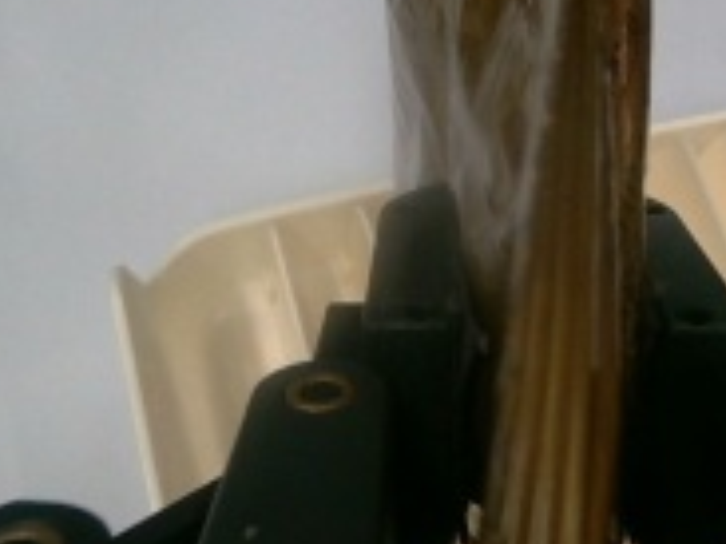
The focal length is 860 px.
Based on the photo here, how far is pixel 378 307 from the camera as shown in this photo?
8.1cm

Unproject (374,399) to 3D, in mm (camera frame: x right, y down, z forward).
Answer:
(1, 11, 74)

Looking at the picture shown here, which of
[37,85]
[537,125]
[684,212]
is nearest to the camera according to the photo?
[537,125]

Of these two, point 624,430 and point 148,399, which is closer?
point 624,430

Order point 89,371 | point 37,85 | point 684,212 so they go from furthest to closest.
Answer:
1. point 37,85
2. point 89,371
3. point 684,212

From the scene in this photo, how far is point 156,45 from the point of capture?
0.319 metres

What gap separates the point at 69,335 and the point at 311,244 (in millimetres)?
88

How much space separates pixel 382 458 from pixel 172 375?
189mm

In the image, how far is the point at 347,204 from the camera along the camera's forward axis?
0.252m

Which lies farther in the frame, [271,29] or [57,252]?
[271,29]

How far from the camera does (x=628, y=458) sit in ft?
0.256

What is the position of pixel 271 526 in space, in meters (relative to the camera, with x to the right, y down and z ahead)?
(-0.006, 0.017, 0.061)

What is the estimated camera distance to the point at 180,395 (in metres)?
0.252

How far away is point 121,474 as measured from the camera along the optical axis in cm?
27.1

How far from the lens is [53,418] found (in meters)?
0.274

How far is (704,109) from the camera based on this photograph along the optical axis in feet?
1.107

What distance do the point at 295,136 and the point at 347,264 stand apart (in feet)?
0.267

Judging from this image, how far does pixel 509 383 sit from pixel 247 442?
0.022m

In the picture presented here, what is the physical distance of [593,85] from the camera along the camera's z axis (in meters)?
0.066

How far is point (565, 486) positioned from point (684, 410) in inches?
0.56

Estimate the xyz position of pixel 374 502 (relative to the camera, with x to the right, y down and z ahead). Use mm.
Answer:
(1, 16, 63)

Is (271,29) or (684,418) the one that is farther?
(271,29)
